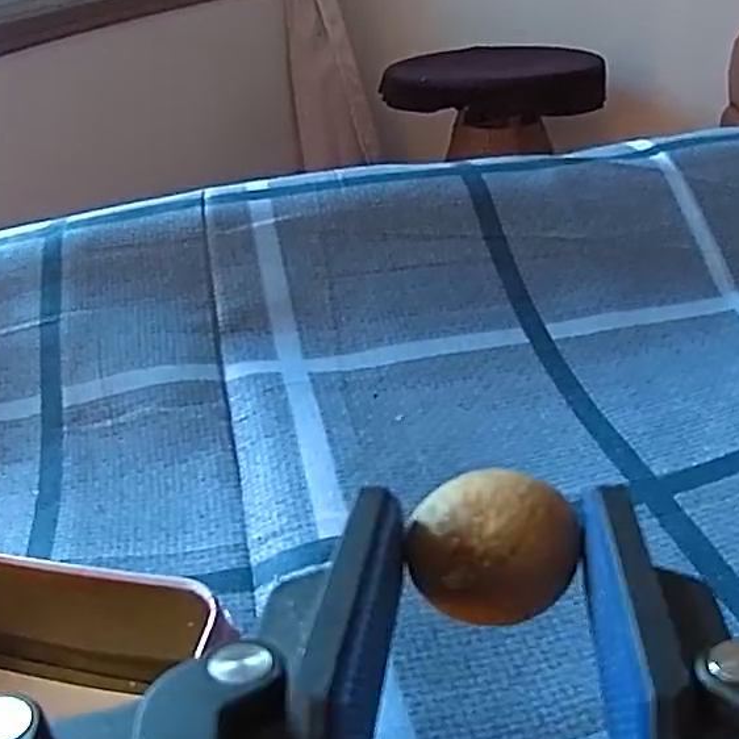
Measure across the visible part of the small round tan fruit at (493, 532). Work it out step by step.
True size ≈ 2.4 cm
Edges: (493, 470), (493, 625)
Size in pixels = 625 − 470 = 155 px
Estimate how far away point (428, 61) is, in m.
2.159
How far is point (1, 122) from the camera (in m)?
1.227
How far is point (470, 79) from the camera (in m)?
1.953
